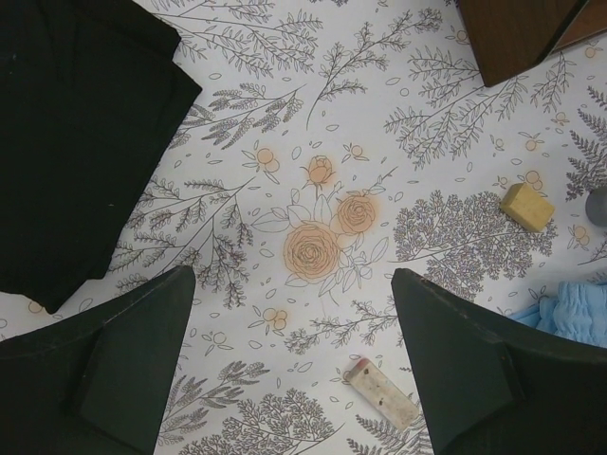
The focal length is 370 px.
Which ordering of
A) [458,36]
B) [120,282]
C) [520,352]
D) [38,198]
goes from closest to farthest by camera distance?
[520,352], [38,198], [120,282], [458,36]

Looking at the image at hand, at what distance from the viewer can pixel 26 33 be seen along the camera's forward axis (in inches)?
8.16

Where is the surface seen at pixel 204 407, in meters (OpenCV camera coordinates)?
(-0.062, 0.119, 0.249)

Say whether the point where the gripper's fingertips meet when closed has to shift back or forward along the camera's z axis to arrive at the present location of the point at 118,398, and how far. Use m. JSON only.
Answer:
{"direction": "back", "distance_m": 0.061}

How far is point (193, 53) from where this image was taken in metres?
0.241

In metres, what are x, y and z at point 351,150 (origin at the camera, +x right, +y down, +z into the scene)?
(0.038, -0.056, 0.259)

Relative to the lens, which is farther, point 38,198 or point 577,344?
point 38,198

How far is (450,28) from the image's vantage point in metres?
0.267

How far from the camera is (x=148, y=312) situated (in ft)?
0.348

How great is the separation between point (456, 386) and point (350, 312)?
0.560 ft

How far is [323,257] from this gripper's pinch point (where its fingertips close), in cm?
11.1

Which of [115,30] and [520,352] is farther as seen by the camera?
[115,30]

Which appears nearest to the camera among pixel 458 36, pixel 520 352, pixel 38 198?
pixel 520 352

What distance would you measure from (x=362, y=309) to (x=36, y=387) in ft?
0.733

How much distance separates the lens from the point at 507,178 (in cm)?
27.7

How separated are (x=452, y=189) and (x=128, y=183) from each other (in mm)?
222

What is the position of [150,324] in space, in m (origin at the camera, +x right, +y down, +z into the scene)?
(-0.042, 0.027, 0.107)

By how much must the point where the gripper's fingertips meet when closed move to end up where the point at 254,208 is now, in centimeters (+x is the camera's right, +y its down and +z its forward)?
(-2.6, -3.3, 10.1)

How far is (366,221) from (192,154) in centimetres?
12.7

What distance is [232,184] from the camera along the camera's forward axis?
9.75 inches

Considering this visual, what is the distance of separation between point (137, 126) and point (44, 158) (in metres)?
0.055

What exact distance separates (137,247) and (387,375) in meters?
0.195

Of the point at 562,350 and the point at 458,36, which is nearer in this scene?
the point at 562,350

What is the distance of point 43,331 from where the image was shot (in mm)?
83

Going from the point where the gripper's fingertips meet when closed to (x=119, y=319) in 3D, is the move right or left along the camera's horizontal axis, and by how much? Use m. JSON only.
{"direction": "left", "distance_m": 0.042}

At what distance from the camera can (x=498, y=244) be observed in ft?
0.909

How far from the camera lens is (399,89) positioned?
262 millimetres
